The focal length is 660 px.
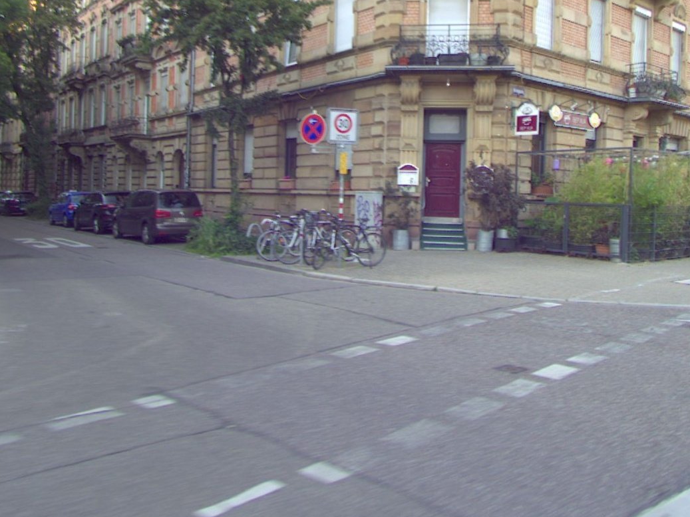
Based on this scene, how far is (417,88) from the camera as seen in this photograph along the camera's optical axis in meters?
16.4

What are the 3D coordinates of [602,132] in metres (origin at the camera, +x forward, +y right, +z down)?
(20.40, 7.85, -3.74)

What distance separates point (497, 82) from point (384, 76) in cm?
288

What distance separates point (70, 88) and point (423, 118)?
1186 inches

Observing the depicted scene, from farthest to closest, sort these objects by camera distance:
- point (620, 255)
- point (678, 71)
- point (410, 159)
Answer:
1. point (678, 71)
2. point (410, 159)
3. point (620, 255)

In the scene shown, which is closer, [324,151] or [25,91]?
[324,151]

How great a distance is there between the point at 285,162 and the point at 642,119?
11.6 m

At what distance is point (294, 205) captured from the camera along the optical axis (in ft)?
69.2

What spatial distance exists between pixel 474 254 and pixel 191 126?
1534 centimetres

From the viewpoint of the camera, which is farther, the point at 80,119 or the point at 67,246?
the point at 80,119

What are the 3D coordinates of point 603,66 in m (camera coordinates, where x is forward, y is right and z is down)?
(19.67, 7.66, -5.52)

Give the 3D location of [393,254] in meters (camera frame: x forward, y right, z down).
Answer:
(15.65, 1.12, -0.11)

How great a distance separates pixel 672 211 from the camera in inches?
645

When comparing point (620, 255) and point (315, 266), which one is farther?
point (620, 255)

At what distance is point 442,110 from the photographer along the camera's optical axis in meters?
17.6

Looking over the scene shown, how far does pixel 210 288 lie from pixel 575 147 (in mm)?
12607

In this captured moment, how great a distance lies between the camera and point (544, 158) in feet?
61.4

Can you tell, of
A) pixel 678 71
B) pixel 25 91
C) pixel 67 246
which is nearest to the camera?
pixel 67 246

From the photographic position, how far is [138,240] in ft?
68.8

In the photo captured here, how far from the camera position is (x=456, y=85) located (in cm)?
1695

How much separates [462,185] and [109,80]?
24.8 meters

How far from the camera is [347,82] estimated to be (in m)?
18.1

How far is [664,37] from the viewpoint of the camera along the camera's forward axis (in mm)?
22323
